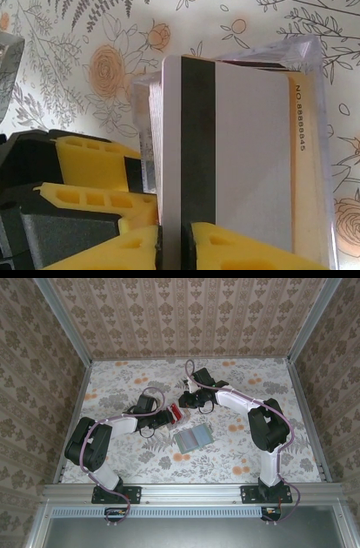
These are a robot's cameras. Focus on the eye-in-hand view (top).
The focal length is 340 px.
camera-to-surface at (152,30) distance: 22.2 cm
camera proximity the surface at (225,31) vs the stand at (312,54): The stand at (312,54)
the surface at (345,239) range from camera: 16.2 cm
3D distance between the stand at (312,54) and the surface at (225,31): 5.2 cm
